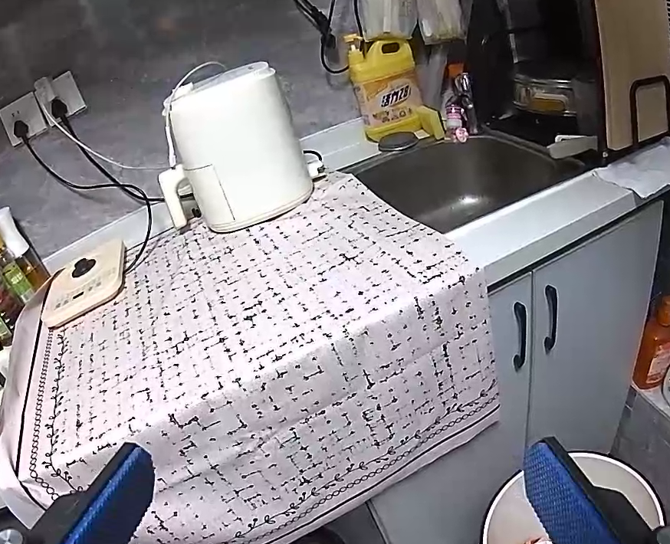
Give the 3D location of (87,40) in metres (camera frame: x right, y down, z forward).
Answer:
(-0.483, -0.465, 0.757)

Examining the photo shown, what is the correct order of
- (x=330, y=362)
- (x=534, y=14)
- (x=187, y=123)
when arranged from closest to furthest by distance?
(x=330, y=362), (x=187, y=123), (x=534, y=14)

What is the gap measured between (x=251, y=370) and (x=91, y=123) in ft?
2.18

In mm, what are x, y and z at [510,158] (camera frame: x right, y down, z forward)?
(349, -231, 883)

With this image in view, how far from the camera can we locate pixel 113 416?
0.51 meters

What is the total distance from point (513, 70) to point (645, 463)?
1.02m

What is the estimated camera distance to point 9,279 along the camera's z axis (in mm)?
785

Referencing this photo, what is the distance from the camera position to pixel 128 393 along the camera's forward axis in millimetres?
545

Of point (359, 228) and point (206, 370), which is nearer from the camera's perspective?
point (206, 370)

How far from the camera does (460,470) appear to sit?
80.4 centimetres

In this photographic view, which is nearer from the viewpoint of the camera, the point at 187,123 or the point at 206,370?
the point at 206,370

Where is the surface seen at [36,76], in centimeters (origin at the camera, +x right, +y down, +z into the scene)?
(-58.8, -40.0, 74.1)

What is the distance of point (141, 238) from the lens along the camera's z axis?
952 mm

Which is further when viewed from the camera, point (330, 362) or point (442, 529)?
point (442, 529)

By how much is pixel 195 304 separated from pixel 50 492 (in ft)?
1.12

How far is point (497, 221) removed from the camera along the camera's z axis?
0.64 meters

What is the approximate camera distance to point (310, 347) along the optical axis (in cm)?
52.9

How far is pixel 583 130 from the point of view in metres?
0.72

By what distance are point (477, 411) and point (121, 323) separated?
0.58 meters

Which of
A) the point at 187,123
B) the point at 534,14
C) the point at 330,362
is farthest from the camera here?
the point at 534,14

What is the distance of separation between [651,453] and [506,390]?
0.62m

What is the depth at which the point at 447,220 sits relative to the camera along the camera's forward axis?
3.272 feet

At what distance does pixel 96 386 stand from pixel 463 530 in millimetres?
870
